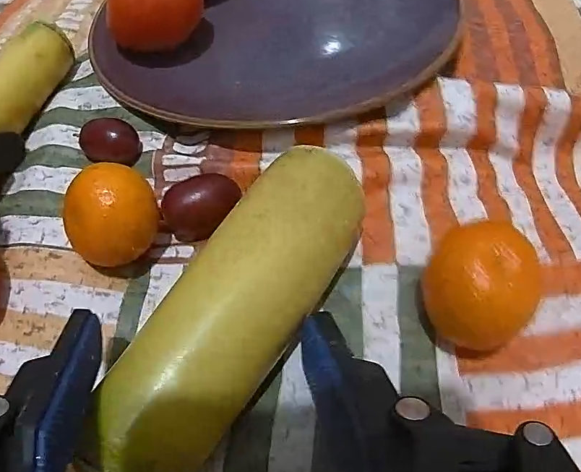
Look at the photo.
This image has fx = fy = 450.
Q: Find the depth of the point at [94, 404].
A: 0.092 meters
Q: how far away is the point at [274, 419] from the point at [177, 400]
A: 0.035 meters
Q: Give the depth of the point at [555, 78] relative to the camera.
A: 0.193 meters
